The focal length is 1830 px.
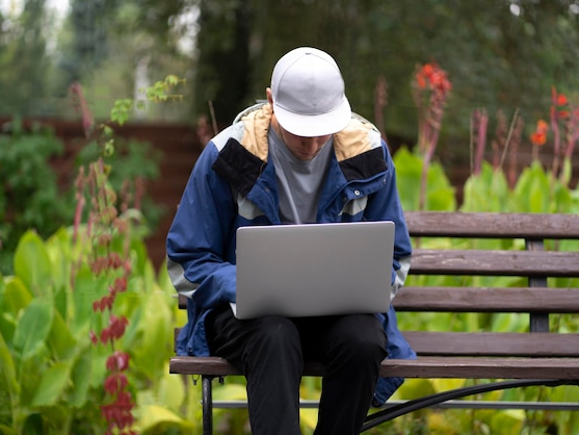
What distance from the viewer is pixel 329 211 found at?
537 centimetres

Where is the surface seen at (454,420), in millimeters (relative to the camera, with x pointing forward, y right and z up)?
(6943, 627, -771)

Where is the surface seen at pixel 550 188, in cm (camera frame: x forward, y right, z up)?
(861, 123, 13)

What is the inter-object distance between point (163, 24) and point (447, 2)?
2.34 meters

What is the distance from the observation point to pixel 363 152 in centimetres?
542

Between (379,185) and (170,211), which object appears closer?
(379,185)

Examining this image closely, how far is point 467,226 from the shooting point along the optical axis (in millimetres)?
6453

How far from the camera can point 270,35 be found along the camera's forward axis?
12566mm

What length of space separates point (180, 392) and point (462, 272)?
1233mm

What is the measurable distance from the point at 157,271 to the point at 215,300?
9.18m

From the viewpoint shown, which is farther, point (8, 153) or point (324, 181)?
point (8, 153)

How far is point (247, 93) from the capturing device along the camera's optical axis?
1374 cm

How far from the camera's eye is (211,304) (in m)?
5.16

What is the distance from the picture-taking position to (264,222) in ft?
17.6

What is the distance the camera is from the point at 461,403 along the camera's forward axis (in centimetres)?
620

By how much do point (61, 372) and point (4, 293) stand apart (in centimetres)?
95

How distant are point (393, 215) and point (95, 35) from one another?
856 cm

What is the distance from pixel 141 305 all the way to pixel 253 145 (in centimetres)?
180

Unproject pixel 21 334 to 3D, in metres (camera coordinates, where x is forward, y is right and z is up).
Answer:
(6.32, -0.93, -0.40)

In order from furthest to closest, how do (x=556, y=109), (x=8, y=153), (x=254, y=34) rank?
1. (x=254, y=34)
2. (x=8, y=153)
3. (x=556, y=109)

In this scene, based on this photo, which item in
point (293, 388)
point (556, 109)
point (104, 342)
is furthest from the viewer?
point (556, 109)

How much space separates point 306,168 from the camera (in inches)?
214

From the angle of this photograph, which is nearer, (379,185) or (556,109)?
(379,185)
